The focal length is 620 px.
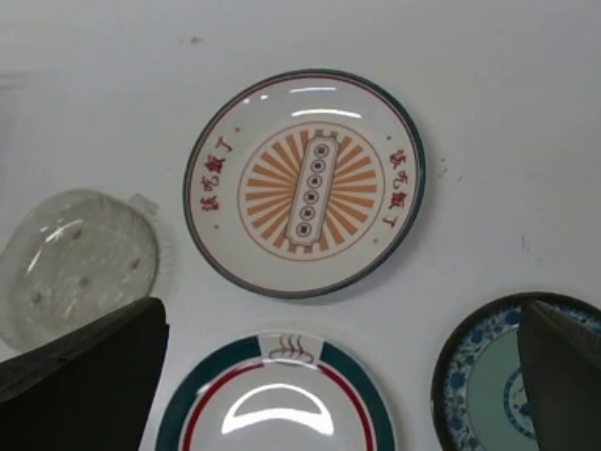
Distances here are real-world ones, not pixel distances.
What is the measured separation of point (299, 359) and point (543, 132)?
265 millimetres

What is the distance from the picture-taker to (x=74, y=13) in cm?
64.8

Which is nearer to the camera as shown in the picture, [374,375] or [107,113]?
[374,375]

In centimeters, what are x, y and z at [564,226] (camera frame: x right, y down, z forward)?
(20.1, 0.1, 45.2)

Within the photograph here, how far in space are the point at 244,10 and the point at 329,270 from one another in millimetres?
276

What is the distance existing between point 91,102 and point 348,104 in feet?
0.820

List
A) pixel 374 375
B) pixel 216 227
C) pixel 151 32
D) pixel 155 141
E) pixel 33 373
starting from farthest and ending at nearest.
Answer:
1. pixel 151 32
2. pixel 155 141
3. pixel 216 227
4. pixel 374 375
5. pixel 33 373

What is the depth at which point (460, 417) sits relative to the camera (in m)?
0.419

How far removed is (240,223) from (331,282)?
94 mm

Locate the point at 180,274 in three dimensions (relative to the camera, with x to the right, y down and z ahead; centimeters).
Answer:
(-9.7, 4.1, 51.8)

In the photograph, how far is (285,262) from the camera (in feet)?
1.632

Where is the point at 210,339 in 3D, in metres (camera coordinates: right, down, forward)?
(-0.070, 0.090, 0.493)

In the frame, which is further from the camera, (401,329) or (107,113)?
(107,113)

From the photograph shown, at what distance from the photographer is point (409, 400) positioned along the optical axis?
43.9cm

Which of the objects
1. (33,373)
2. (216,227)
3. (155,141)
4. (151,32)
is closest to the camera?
(33,373)

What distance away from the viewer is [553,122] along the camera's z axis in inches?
18.99

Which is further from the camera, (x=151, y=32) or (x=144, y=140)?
(x=151, y=32)

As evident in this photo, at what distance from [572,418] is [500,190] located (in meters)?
0.391

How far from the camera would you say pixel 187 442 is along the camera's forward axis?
0.461m

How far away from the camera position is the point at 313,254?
0.493 m

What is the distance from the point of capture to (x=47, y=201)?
0.550 metres

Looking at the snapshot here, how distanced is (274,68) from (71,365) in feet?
1.605

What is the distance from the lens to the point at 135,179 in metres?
0.562
